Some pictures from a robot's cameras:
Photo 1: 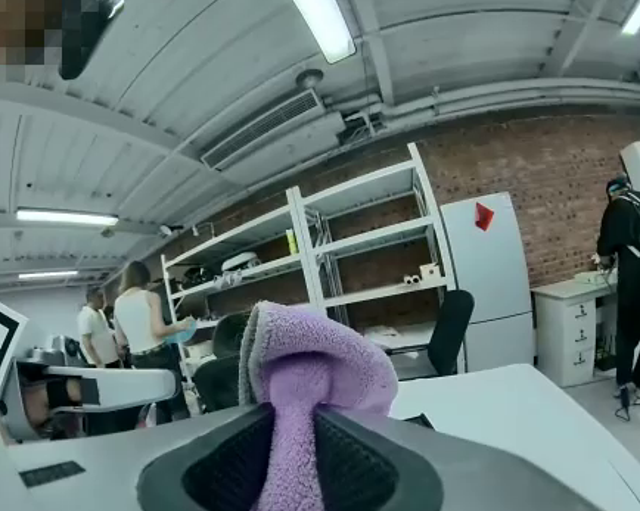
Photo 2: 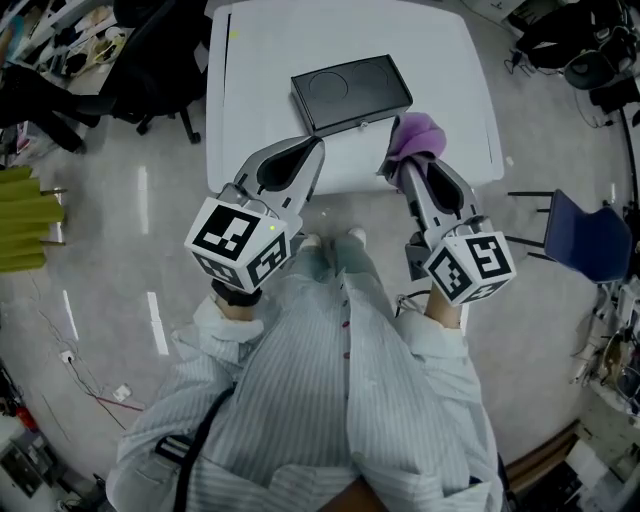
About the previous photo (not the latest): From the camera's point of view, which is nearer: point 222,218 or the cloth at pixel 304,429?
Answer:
cloth at pixel 304,429
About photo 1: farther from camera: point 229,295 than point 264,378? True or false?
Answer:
True.
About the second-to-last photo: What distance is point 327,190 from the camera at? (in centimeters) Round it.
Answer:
181
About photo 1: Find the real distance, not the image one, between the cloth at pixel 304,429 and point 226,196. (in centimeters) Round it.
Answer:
317
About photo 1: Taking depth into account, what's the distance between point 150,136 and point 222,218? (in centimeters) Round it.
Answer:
155
